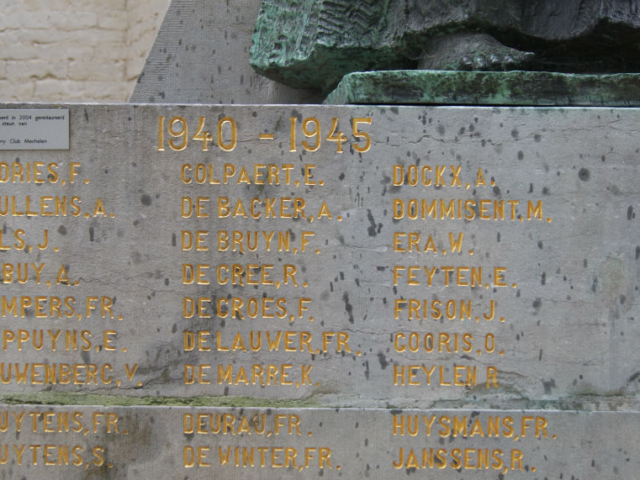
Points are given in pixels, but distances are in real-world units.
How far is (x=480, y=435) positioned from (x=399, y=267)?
1.77 ft

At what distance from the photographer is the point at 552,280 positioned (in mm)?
2450

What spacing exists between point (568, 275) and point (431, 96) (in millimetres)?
667

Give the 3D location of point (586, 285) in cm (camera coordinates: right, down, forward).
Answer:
(78, 13, 245)

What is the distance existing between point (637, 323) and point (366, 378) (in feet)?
2.65

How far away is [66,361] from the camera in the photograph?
2434 millimetres

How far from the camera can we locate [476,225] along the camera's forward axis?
8.02ft

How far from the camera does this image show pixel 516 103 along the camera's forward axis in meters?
2.54

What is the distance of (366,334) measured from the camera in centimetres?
245

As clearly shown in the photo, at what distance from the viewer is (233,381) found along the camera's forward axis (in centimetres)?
245

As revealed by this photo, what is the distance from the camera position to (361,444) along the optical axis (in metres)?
2.43

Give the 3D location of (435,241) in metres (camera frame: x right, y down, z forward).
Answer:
(0.34, 0.01, 2.45)

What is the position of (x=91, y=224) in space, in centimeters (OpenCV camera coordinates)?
(-67, -5, 242)

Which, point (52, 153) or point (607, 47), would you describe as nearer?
point (52, 153)

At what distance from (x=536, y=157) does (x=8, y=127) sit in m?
1.53

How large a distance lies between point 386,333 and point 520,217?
20.3 inches

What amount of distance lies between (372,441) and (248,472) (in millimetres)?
374

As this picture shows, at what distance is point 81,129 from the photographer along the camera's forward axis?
2428 mm

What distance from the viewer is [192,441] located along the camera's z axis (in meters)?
2.43

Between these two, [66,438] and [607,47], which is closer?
[66,438]
